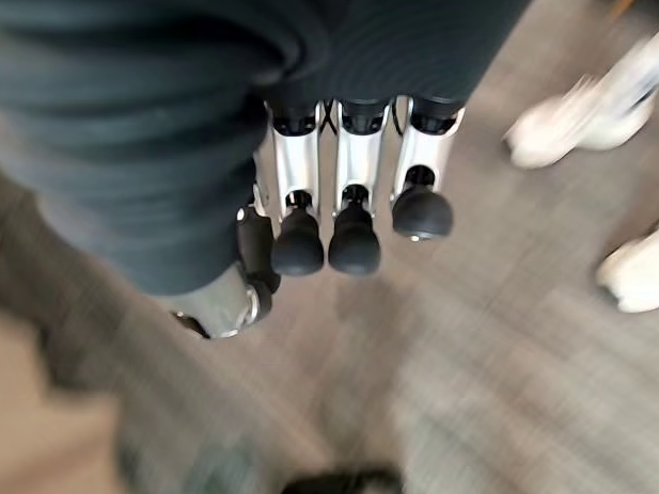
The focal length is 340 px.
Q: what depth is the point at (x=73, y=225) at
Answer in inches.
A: about 2.5 inches
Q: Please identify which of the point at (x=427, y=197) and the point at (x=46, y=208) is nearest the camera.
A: the point at (x=46, y=208)
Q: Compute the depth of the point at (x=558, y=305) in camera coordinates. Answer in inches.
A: about 22.1 inches
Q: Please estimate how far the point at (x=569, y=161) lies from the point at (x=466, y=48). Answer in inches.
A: about 25.9 inches
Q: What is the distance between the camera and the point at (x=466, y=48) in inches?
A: about 2.8 inches
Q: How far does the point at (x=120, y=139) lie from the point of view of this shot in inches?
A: about 2.0 inches
